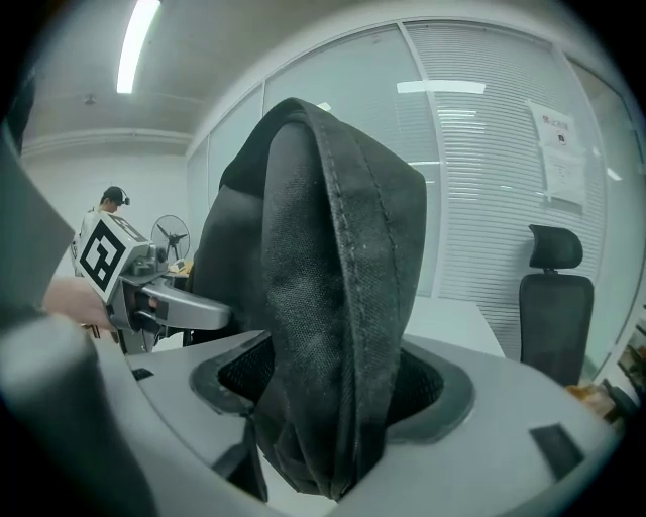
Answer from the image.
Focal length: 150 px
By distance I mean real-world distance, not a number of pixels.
The segment joining pixel [457, 178] and pixel [212, 149] has a length of 2183 mm.
Pixel [220, 131] lies at roughly 1163 mm from the camera.
Going straight from pixel [220, 131] to pixel [395, 138] covers 1756 mm.
Relative to the camera, pixel [451, 222] sits at a depth of 510 mm.
Behind pixel [235, 254], at a greater camera distance, sits pixel [395, 138], by 388 mm.
